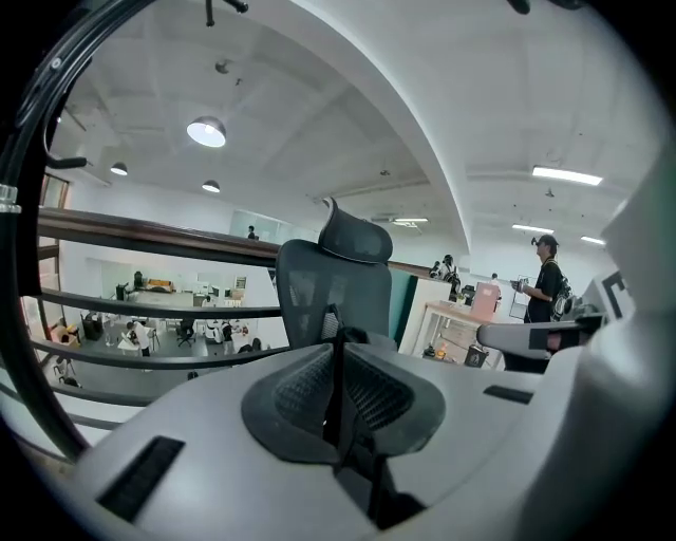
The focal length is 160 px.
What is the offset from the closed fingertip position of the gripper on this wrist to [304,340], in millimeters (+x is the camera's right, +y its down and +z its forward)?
(-76, 101, 207)

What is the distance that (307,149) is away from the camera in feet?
11.024

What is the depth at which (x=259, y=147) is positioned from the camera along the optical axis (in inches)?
124.71

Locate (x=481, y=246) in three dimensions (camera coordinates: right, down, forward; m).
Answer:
(4.706, -0.689, 4.131)

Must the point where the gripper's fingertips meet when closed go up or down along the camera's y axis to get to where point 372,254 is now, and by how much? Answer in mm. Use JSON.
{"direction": "up", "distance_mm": 102}

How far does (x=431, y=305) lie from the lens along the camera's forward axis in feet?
4.285

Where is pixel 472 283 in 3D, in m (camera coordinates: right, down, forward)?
(4.599, 0.539, 4.427)

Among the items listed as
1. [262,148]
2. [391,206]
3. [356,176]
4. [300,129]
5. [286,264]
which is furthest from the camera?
[391,206]

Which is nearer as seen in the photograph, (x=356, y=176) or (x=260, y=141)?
(x=260, y=141)

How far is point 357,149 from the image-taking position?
3119 millimetres

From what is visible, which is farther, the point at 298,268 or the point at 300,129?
the point at 300,129

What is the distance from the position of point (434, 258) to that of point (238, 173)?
7.207 m

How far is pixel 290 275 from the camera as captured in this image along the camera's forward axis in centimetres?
30.7

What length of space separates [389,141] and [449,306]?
3224mm

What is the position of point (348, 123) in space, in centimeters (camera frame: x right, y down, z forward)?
(21.3, -274.7, 240.1)

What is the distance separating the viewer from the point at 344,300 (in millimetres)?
443

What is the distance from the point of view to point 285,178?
4.698 metres

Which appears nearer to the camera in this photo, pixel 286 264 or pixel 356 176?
pixel 286 264

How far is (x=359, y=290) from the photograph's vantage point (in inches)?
19.79

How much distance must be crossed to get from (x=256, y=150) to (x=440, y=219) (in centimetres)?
601.6

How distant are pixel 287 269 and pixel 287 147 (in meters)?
4.390

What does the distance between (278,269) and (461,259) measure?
6197mm

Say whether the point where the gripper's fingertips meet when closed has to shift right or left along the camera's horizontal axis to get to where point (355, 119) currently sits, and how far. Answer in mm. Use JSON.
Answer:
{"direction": "right", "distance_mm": 334}

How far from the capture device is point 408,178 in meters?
3.680

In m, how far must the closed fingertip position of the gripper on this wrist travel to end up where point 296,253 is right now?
0.250

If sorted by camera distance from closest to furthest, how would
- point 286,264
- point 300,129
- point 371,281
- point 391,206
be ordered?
point 286,264, point 371,281, point 300,129, point 391,206

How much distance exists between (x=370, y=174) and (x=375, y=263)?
4.295 metres
